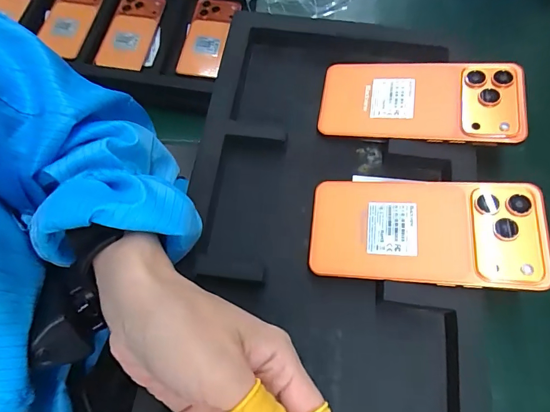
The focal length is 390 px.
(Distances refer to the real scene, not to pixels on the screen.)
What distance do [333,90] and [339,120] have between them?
1.19 inches

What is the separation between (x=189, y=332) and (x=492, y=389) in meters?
0.213

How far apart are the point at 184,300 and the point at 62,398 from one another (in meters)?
0.161

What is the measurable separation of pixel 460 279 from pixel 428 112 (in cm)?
13.7

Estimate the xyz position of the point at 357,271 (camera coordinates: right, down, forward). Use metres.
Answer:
(0.061, 0.047, 0.289)

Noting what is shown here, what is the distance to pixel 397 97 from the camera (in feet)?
1.066

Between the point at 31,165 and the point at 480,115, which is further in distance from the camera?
the point at 480,115

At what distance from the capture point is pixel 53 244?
0.771 ft

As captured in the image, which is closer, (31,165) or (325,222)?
(31,165)

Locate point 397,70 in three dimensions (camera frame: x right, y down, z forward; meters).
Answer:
(0.110, -0.121, 0.338)

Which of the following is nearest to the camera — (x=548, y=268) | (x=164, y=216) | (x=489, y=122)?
(x=164, y=216)

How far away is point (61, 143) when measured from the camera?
27.2 centimetres

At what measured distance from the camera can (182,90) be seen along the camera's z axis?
59.2 cm

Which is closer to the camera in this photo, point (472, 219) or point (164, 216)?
point (164, 216)

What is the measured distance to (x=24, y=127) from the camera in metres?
0.277

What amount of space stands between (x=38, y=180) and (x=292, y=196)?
181mm

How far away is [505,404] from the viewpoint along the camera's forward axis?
0.265m

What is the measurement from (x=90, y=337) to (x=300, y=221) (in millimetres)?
163

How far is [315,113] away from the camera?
13.66 inches

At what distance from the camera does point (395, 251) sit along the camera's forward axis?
286 millimetres

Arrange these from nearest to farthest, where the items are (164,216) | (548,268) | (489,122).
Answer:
(164,216) → (548,268) → (489,122)

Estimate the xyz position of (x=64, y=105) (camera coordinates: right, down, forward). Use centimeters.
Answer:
(-14.0, -6.9, 26.8)

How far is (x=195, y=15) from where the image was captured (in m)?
0.636
